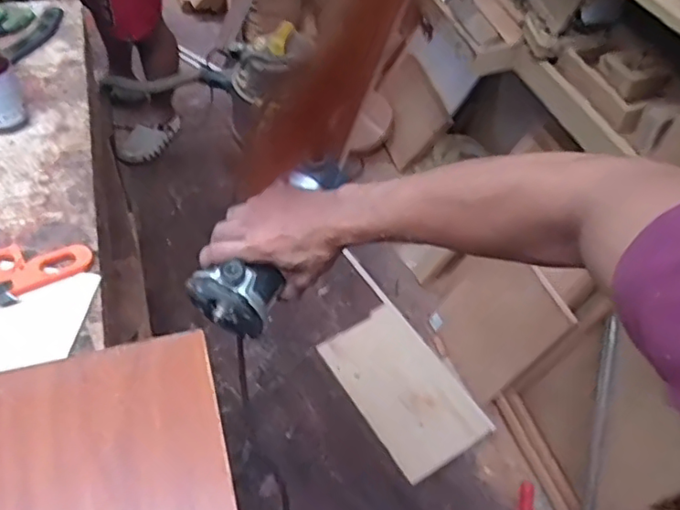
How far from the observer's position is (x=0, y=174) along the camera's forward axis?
0.736 m

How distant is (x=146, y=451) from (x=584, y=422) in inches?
49.46

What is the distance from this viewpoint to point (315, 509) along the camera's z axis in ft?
4.344

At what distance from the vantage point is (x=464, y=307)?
156.4 centimetres

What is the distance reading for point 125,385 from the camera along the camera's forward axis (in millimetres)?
516

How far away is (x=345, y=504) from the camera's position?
4.393 feet

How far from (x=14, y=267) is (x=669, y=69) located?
106.9 centimetres

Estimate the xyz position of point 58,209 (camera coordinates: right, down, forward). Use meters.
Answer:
(-0.353, -0.057, 0.709)

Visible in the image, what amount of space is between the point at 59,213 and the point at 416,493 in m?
1.036

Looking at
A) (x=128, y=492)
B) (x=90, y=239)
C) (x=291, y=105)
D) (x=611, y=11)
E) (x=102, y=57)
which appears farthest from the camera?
(x=102, y=57)

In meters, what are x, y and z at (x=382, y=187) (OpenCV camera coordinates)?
(0.037, -0.060, 0.514)

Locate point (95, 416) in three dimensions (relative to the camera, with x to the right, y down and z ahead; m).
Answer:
(-0.214, 0.140, 0.503)

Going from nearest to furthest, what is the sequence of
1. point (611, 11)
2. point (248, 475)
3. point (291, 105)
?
point (611, 11)
point (248, 475)
point (291, 105)

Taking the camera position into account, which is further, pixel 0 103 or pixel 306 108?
pixel 306 108

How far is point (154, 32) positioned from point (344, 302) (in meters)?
0.993

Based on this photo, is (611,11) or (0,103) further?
(611,11)

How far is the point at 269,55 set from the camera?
66.79 inches

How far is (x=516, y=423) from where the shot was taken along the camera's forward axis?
148.6 centimetres

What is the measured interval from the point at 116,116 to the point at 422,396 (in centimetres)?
135.9

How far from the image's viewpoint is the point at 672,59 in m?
1.028

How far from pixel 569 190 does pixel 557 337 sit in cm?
113.3

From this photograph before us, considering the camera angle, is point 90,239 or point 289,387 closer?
point 90,239

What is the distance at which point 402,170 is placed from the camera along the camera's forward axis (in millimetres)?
2061
